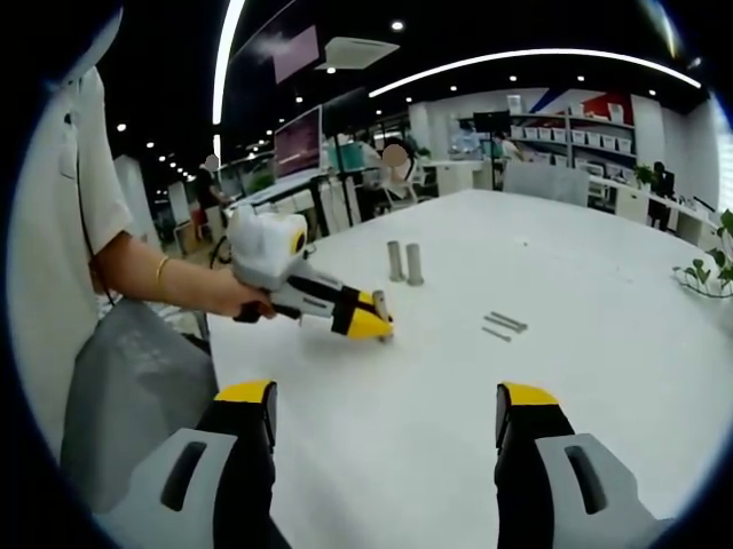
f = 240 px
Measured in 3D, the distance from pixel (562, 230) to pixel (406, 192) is 2.08 meters.
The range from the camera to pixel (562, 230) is 0.50 meters.
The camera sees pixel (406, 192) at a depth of 2.42 meters.
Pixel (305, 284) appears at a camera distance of 0.26 meters.
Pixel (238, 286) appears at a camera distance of 0.22 meters.
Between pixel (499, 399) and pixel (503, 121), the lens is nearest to pixel (499, 399).
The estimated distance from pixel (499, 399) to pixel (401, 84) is 5.74 meters.
